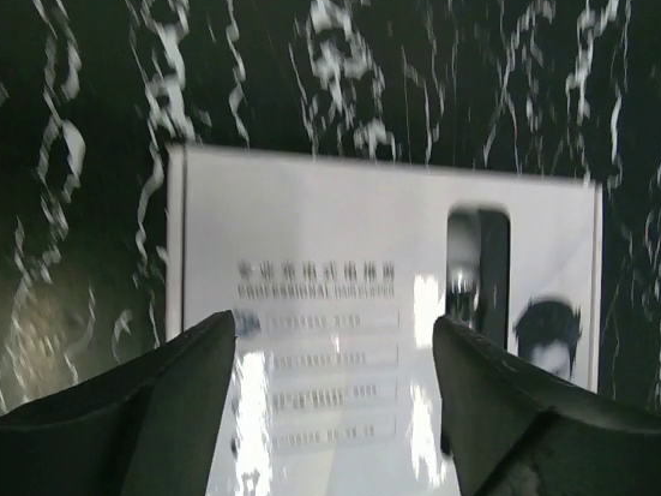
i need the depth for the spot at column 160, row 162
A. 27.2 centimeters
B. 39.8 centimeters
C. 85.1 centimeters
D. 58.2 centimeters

A.

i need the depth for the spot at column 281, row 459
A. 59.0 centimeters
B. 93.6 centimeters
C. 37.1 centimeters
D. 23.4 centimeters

D.

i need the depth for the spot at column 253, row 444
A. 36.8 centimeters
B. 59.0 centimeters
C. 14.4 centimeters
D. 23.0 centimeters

D.

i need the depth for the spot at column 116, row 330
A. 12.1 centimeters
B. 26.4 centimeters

B.

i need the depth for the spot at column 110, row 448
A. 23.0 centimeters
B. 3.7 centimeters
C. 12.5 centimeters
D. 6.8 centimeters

D.

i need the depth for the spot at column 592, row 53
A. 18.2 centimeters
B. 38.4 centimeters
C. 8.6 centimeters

B.

